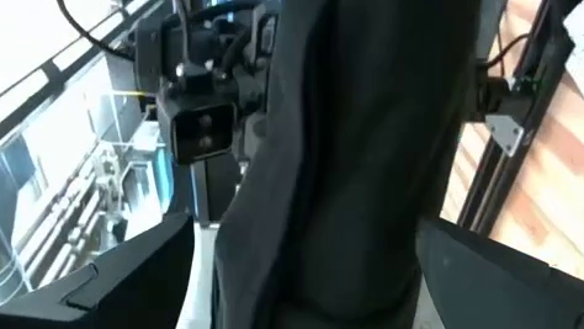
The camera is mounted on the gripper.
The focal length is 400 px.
Q1. What is the distance between the camera and the hanging cloth @ (351, 146) in centimeters?
A1. That's 14.0cm.

Q2. What is the distance between the camera and the spot at pixel (334, 232) in centimeters?
A2. That's 14.6cm.

Q3. What is the distance between the camera and the spot at pixel (137, 266) in centimeters?
A3. That's 7.0cm.

Q4. What is the distance between the camera and the spot at pixel (482, 184) in centimeters?
A4. That's 74.5cm.

Q5. What is the distance between the camera and the spot at pixel (444, 240) in centimeters?
A5. That's 9.3cm.

Q6. What is the distance between the camera and the spot at pixel (502, 311) in centimeters?
A6. That's 7.5cm.

